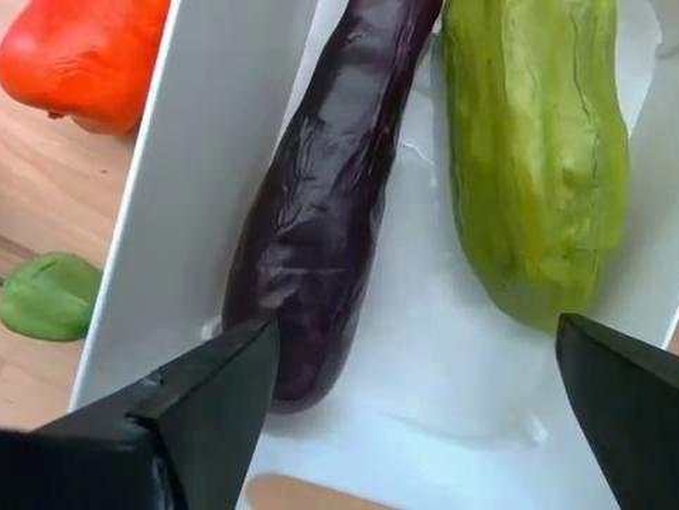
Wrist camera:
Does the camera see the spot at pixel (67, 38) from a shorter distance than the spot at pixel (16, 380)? yes
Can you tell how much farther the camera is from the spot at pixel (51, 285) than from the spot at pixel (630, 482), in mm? 94
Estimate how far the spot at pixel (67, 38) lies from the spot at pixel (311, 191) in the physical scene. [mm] 84
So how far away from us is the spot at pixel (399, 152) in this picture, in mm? 170
